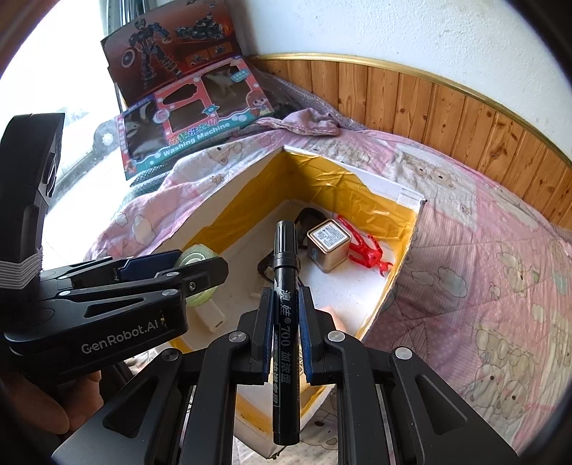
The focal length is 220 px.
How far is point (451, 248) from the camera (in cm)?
30.8
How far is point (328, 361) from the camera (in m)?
0.069
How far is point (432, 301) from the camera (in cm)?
25.7
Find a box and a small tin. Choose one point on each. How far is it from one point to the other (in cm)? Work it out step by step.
Box: pixel (201, 108), depth ≈ 55.2 cm
Small tin: pixel (328, 239), depth ≈ 28.7 cm
Difference across the image ≈ 49.7 cm
Depth difference = 55.2 - 28.7 = 26.5 cm
Straight-line distance = sqrt(difference across the image^2 + depth difference^2) = sqrt(49.7^2 + 26.5^2) = 56.3 cm
